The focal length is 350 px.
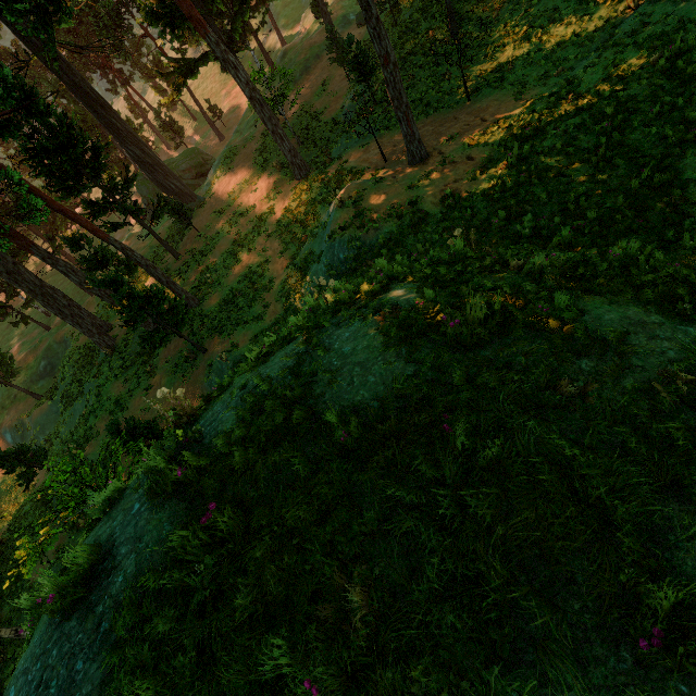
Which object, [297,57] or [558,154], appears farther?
[297,57]

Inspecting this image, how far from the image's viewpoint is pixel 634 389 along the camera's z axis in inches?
114

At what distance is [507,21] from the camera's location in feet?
54.6

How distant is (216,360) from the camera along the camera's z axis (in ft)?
56.2

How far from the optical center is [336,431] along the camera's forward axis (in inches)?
134

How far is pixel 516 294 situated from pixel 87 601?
5.95m

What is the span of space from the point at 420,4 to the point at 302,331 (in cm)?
2885

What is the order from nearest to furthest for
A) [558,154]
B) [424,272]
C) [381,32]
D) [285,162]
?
[424,272]
[558,154]
[381,32]
[285,162]

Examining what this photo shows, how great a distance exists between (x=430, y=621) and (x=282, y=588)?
3.65 ft

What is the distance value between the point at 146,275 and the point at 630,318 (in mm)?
33548

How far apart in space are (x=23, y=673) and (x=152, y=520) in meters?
1.75

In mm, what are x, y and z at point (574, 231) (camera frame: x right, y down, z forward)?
(4838, -2495, 7426)

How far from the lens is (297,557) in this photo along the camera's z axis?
280cm

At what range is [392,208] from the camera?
13680 mm

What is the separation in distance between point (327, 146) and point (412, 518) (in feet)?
89.4

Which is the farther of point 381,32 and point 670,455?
point 381,32

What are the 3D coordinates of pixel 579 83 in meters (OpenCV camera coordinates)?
(7.59, -8.70, 11.43)

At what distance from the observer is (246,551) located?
3.08 metres

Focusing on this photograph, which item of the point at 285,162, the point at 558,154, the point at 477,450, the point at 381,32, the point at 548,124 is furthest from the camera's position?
the point at 285,162

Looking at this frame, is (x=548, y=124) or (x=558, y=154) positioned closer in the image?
(x=558, y=154)

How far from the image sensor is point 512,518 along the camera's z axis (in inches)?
96.5

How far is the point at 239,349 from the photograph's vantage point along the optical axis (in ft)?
56.6

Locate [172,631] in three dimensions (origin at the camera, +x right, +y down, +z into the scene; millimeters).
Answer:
(-1378, 2223, 2730)
